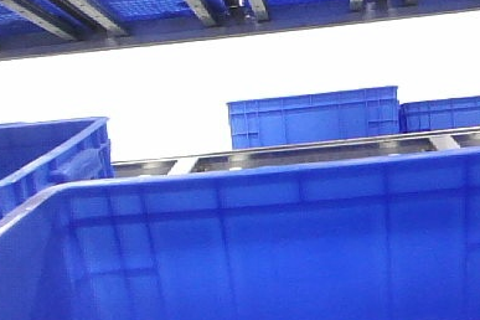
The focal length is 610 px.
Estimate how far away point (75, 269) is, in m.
0.530
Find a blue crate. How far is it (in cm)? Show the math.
Position in the image: (366, 112)
Endpoints: (231, 126), (398, 109)
Size in the image = sqrt((398 - 231)^2 + (126 - 109)^2) = 168 px
True size: about 42.0 cm
Distance = focal length * true size / size in the image = 610 * 42.0 / 168 = 152.5 cm
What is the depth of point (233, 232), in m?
0.522
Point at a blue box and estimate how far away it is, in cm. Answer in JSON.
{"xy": [13, 159], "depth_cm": 85.3}
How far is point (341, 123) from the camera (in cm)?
153.7
